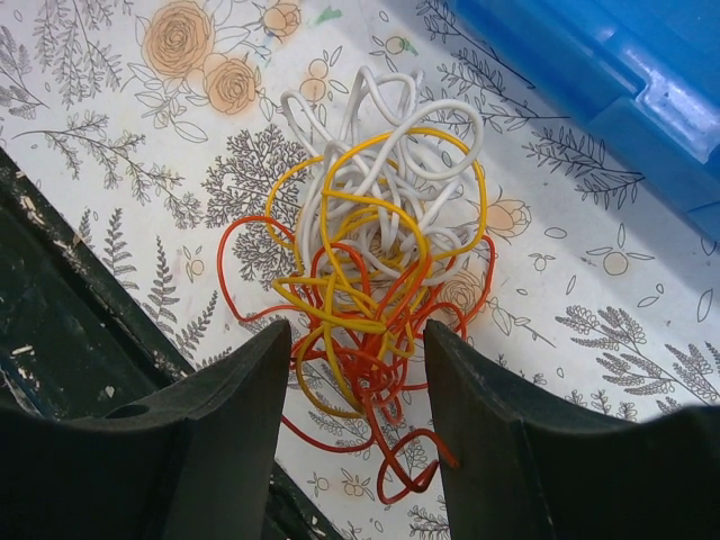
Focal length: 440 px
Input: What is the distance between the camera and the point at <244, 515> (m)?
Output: I'd estimate 0.093 meters.
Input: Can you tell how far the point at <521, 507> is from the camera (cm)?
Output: That's 6.3 centimeters.
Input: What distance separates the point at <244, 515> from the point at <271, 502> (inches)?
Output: roughly 5.4 inches
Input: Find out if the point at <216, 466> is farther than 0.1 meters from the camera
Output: no
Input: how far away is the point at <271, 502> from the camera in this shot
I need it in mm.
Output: 214 millimeters or so.
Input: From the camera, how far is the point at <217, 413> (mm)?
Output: 76 millimeters from the camera.
